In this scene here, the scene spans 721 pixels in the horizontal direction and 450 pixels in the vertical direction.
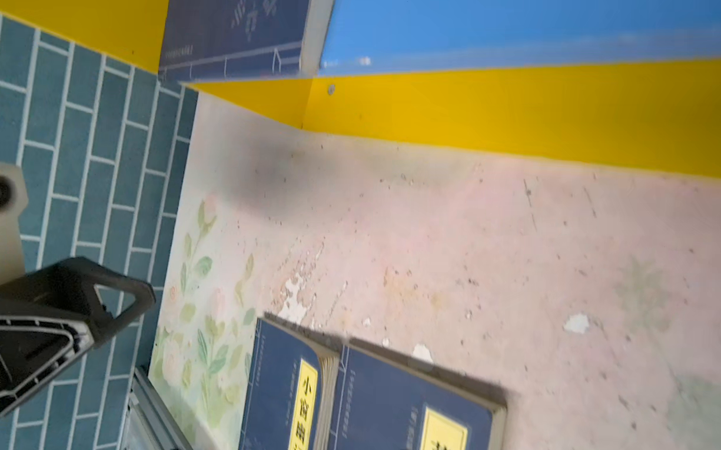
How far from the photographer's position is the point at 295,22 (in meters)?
0.172

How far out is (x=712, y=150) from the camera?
20.0 centimetres

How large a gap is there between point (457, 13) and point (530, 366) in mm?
184

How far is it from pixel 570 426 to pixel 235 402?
33.6cm

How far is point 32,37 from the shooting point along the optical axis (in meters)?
0.483

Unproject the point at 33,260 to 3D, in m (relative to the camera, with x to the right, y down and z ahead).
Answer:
(-0.475, 0.048, 0.515)

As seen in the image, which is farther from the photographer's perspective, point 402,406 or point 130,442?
point 130,442

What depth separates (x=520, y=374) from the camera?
0.239 metres

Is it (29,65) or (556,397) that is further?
(29,65)

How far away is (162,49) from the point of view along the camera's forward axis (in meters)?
0.285

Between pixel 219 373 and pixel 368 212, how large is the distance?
28.0cm

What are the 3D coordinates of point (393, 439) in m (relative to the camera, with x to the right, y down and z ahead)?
(0.021, 0.139, 0.273)

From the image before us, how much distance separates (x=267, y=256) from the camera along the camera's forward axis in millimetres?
421

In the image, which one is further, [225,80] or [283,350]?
[283,350]

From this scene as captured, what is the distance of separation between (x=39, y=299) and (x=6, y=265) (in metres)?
0.027

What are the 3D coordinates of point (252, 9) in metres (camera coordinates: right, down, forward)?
(-0.055, -0.101, 0.199)

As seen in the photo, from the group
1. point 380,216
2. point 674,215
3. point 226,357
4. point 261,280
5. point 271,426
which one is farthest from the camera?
point 226,357

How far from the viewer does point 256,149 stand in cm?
46.6

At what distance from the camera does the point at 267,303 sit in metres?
0.410

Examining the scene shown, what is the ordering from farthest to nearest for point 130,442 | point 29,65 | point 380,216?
point 130,442 > point 29,65 > point 380,216

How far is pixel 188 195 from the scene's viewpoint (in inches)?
22.86

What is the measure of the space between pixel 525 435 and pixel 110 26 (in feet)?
1.172

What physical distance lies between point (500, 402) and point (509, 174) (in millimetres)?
129
